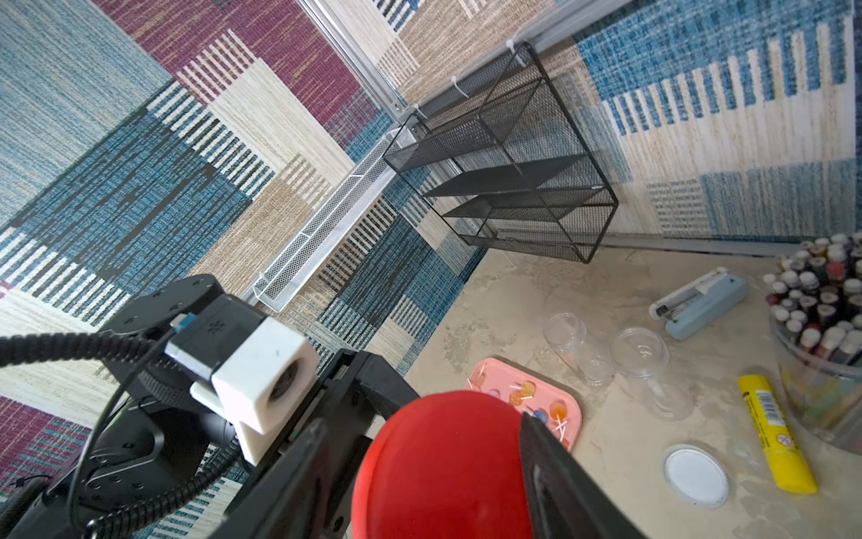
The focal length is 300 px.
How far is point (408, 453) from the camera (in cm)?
9.0
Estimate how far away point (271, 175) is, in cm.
62.9
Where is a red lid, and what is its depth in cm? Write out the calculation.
Location: (438, 478)
Endpoints: (361, 465), (520, 464)
Apparent size = sqrt((520 - 361)^2 + (465 - 464)^2) = 159 px
Real size: about 4.8 cm
Depth = focal length * real size / apparent size = 300 * 4.8 / 159 = 9.1 cm
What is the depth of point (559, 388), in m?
0.475
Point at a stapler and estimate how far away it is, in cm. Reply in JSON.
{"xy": [698, 304], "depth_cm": 40.0}
